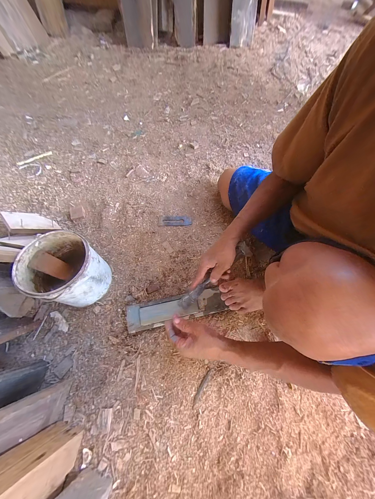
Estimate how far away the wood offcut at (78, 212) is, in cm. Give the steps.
Endpoints: (69, 214), (85, 210)
Real span ~ 6.5 cm
Span in pixels = sqrt((85 - 69)**2 + (214 - 210)**2) = 16 px
Focal length ~ 170 px
Depth = focal length * real span / span in pixels = 170 * 6.5 / 16 = 69.1 cm
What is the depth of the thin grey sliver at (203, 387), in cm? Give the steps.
Endpoints: (211, 368), (192, 406)
Real span ~ 12.2 cm
Span in pixels = sqrt((211 - 192)**2 + (406 - 368)**2) = 42 px
Depth = focal length * real span / span in pixels = 170 * 12.2 / 42 = 49.4 cm
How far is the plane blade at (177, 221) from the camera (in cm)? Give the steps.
Endpoints: (158, 221), (192, 221)
Real span ~ 13.9 cm
Span in pixels = 192 - 158 = 34 px
Depth = focal length * real span / span in pixels = 170 * 13.9 / 34 = 69.5 cm
